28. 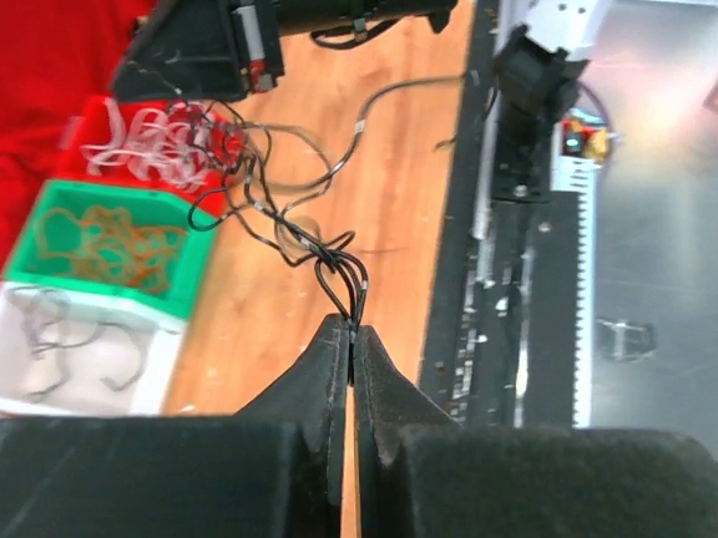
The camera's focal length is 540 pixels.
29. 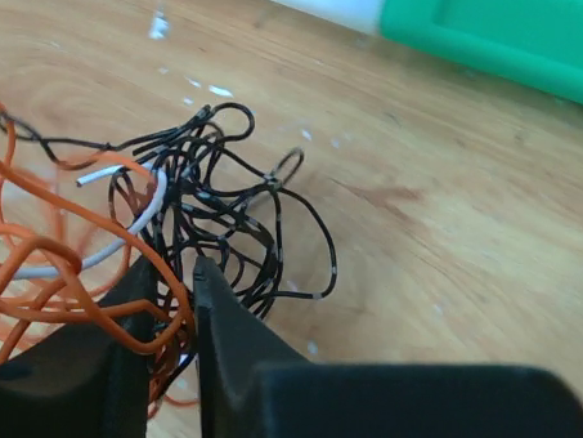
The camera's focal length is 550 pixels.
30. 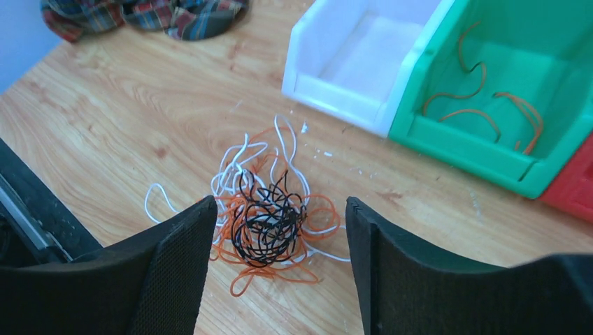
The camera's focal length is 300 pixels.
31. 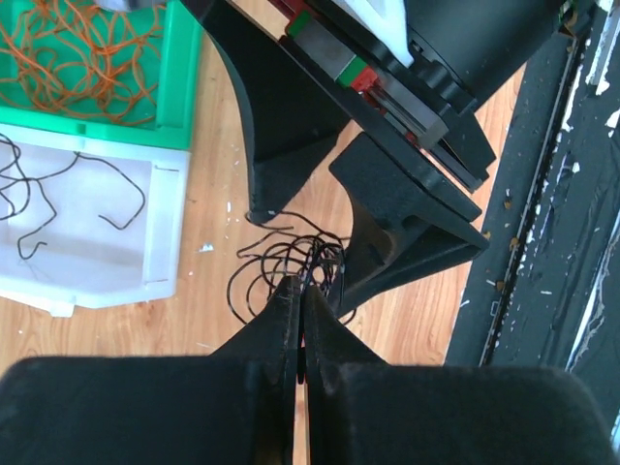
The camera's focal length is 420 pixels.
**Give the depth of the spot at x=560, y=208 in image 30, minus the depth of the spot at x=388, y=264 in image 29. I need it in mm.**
30 mm

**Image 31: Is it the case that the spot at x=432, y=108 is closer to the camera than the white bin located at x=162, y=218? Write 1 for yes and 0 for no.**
1

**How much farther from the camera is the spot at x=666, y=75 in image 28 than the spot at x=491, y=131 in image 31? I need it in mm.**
353 mm

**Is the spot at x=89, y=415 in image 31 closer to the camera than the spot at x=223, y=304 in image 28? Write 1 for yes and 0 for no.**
1

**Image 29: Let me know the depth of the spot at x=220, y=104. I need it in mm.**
209 mm

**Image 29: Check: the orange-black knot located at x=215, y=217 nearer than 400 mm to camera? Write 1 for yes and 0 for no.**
1

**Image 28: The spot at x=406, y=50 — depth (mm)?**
730 mm

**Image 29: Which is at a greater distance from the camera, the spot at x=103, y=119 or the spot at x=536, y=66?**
The spot at x=103, y=119

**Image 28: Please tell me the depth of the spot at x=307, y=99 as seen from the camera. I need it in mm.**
706 mm

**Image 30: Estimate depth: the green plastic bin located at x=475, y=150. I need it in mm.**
236 mm

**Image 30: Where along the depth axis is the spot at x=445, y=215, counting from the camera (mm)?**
258 mm

